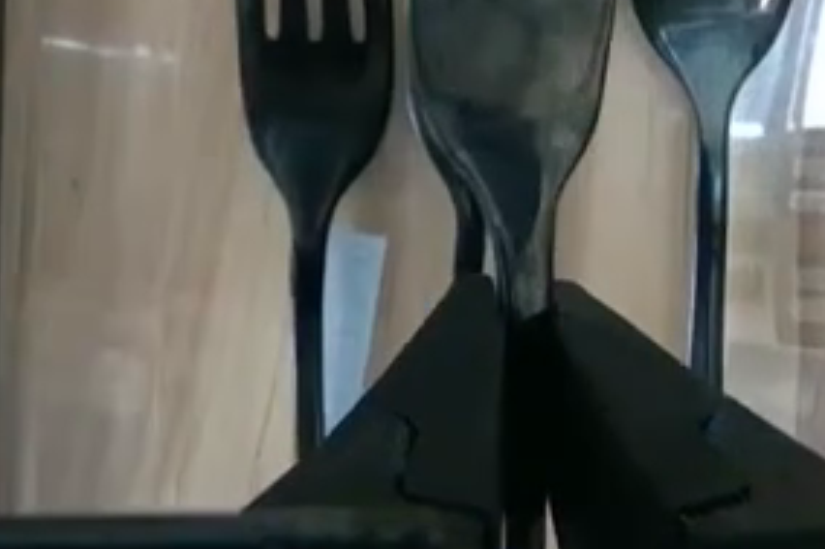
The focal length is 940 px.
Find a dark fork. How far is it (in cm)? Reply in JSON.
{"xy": [318, 71], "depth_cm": 13.5}
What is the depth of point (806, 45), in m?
0.14
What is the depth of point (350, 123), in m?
0.14
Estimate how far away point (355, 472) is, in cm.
6.2
